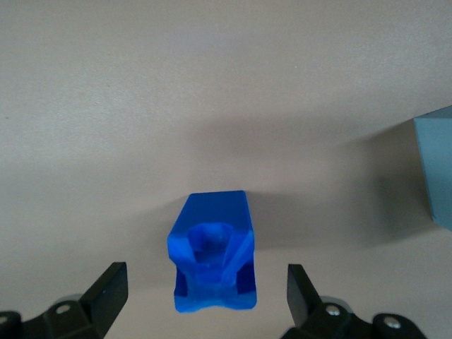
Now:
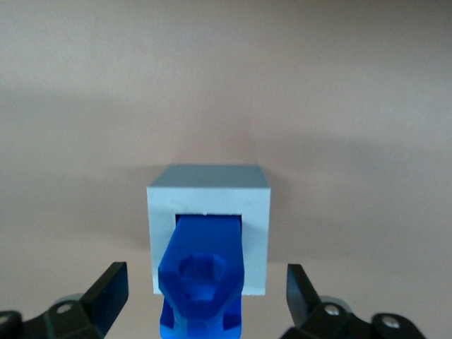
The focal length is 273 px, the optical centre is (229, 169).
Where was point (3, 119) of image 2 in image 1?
[197, 131]
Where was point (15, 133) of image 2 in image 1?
[214, 143]
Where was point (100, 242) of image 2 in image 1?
[341, 248]
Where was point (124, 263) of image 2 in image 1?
on the gripper
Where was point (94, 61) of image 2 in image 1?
[296, 16]
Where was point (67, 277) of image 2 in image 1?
hidden
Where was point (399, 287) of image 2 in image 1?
out of view
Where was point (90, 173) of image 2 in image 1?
[314, 163]
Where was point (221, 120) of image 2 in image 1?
out of view
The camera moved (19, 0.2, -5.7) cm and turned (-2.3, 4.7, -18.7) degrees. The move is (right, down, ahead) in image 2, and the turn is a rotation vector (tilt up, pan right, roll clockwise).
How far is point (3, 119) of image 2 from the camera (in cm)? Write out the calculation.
Same point in image 1: (197, 131)
Lens distortion: small
With the camera's turn undone = (197, 131) rotated by (2.3, -4.7, 18.7) degrees = (190, 107)
Parallax in x = 190 - 3 = 187 px
Pixels from centre = 190 - 229 = -39 px
Depth = (focal length × move right - pixels from centre × move ahead) / parallax = (273 × 19 - (-39) × (-5.7)) / 187 = (5187 - 222.3) / 187 = 4964.7 / 187 = 26.5 cm
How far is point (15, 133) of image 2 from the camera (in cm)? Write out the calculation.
Same point in image 1: (214, 143)
Lens distortion: small
With the camera's turn undone = (214, 143) rotated by (2.3, -4.7, 18.7) degrees = (203, 125)
Parallax in x = 203 - 15 = 188 px
Pixels from centre = 203 - 229 = -26 px
Depth = (focal length × move right - pixels from centre × move ahead) / parallax = (273 × 19 - (-26) × (-5.7)) / 188 = (5187 - 148.2) / 188 = 5038.8 / 188 = 26.8 cm
